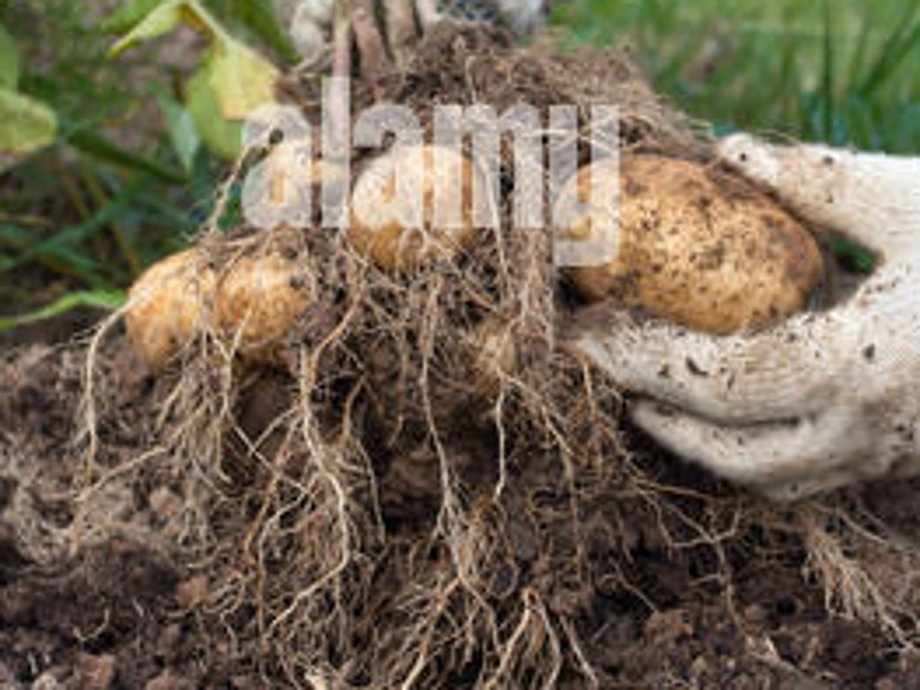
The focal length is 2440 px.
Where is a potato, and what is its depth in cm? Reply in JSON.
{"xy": [690, 246], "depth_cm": 91.3}
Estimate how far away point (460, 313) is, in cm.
91.7
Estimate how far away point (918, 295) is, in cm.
91.0
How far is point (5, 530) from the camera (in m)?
0.968
